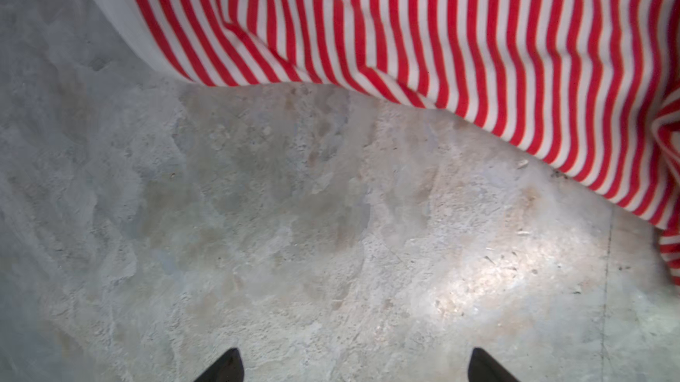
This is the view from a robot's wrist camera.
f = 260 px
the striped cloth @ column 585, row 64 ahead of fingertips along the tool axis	92 millimetres
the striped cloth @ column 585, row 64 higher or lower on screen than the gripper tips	Higher
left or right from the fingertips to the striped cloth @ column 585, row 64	Right
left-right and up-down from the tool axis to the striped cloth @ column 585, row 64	122 millimetres right, then 90 millimetres up
